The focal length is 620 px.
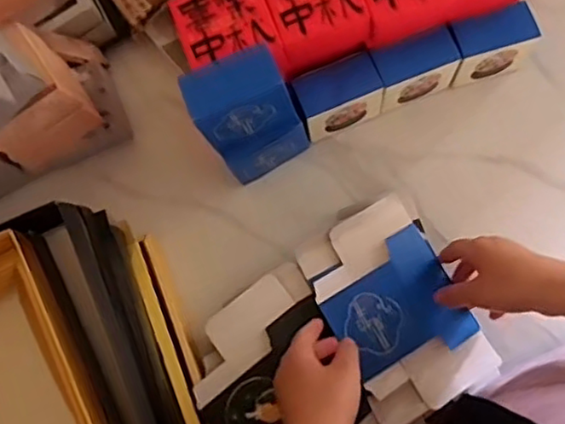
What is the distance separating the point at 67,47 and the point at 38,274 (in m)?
0.28

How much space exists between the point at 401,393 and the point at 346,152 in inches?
9.99

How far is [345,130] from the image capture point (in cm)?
68.6

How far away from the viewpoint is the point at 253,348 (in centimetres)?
62.7

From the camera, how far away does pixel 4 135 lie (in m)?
0.58

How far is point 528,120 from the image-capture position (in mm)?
673

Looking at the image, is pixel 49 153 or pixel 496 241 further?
pixel 49 153

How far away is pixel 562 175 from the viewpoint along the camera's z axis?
0.66m

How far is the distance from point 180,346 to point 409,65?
360 mm

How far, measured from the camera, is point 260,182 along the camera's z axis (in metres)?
0.69

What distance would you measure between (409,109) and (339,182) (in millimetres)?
113

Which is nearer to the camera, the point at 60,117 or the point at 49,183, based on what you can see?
the point at 60,117

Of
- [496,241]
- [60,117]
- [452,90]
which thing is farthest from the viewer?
[452,90]

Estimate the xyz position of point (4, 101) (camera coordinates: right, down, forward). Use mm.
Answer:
(-222, -91, 510)

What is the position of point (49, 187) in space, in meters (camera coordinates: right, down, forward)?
(-0.258, -0.031, 0.718)

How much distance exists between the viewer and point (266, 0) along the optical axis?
1.845ft

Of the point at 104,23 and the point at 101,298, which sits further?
the point at 104,23

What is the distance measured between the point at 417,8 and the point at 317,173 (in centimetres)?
21.8

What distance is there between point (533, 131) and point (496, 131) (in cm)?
4.3

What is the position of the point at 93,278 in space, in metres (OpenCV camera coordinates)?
(-0.156, 0.052, 0.545)

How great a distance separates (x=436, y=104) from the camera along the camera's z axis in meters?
0.68

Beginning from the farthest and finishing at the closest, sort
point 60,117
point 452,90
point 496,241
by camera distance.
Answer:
point 452,90
point 60,117
point 496,241

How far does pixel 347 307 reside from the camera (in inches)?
24.29
